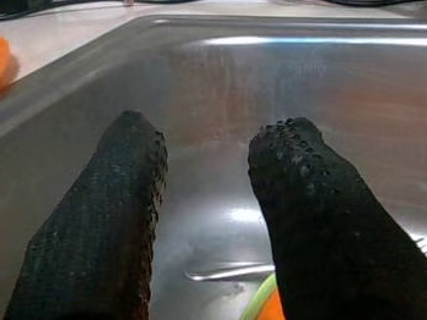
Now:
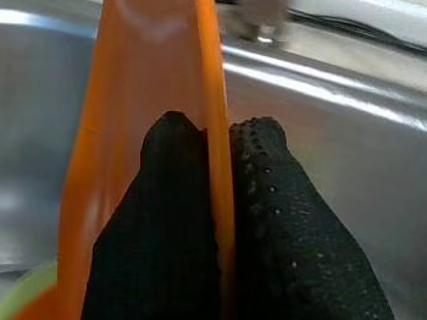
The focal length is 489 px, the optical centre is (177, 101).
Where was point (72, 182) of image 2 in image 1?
hidden
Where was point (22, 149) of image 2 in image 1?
hidden
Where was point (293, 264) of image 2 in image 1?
on the gripper
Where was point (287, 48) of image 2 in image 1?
out of view
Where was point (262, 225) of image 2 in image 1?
on the gripper
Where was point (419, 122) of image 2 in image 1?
out of view
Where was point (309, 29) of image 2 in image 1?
out of view
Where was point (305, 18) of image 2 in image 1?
out of view
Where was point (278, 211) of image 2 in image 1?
on the gripper
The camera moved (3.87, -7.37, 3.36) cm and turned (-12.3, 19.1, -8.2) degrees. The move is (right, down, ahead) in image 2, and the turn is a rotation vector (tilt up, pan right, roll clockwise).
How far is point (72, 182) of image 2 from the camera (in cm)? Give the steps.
Same point in image 1: hidden, so can't triangulate
Depth ≈ 25.1 cm
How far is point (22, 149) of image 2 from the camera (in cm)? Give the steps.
Same point in image 1: hidden, so can't triangulate
Depth ≈ 36.1 cm
